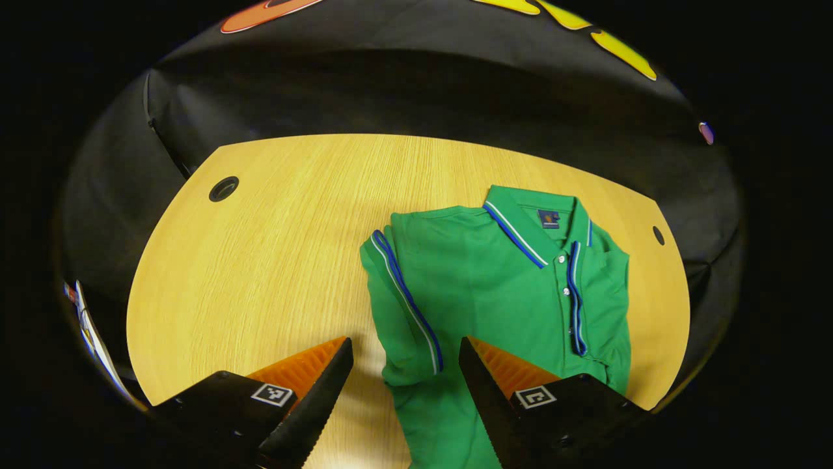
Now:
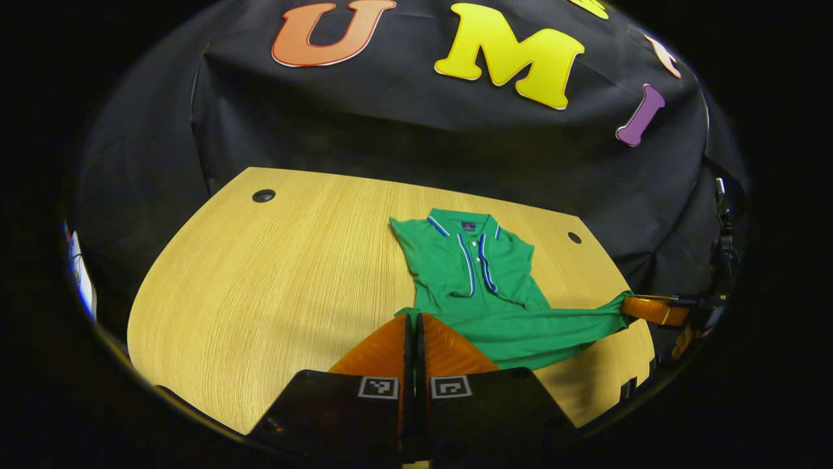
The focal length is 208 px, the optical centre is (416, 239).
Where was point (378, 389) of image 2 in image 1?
on the gripper
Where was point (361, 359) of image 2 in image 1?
on the gripper
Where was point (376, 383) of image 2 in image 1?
on the gripper
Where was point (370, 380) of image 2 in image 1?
on the gripper
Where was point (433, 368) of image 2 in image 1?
on the gripper
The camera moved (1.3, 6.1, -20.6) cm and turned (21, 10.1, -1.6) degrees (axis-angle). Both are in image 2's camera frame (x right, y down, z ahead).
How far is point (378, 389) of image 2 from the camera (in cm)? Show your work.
Same point in image 1: it moves with the camera, so can't triangulate
Depth ≈ 6.0 cm
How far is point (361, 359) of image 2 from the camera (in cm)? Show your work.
Same point in image 1: it moves with the camera, so can't triangulate
Depth ≈ 8.7 cm
